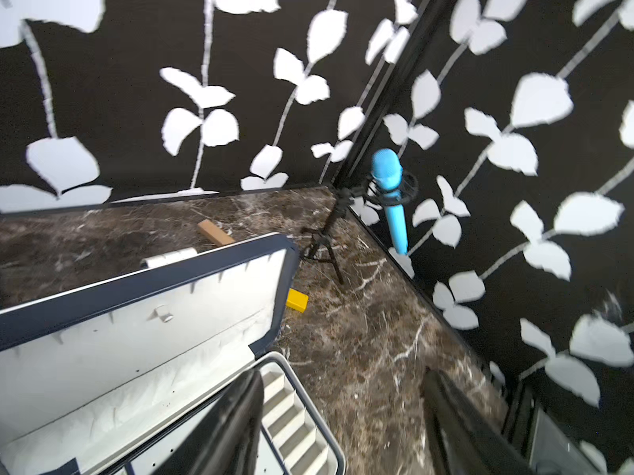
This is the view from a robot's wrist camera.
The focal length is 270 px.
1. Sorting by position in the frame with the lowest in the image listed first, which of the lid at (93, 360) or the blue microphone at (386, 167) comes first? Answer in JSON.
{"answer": "the lid"}
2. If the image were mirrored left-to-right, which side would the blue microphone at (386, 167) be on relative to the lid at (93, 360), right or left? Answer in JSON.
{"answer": "left"}
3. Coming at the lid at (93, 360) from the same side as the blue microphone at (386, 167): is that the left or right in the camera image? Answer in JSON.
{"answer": "right"}
